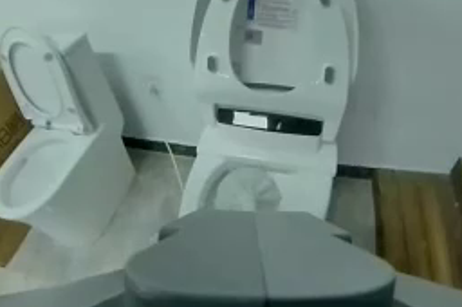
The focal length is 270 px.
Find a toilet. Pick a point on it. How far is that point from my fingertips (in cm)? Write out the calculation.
Where the fingertips would meet: at (240, 256), depth: about 10.7 cm
Toilet: at (262, 145), depth: about 78.3 cm
Ahead = object depth - fingertip depth = 78.3 - 10.7 = 67.6 cm
Right of the fingertips: about 2.2 cm
Down from the fingertips: about -0.2 cm
Distance = sqrt(ahead^2 + right^2 + down^2) = sqrt(67.6^2 + 2.2^2 + (-0.2)^2) = 67.6 cm
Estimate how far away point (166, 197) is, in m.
1.21
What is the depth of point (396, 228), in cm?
94.0
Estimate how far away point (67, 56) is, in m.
0.76
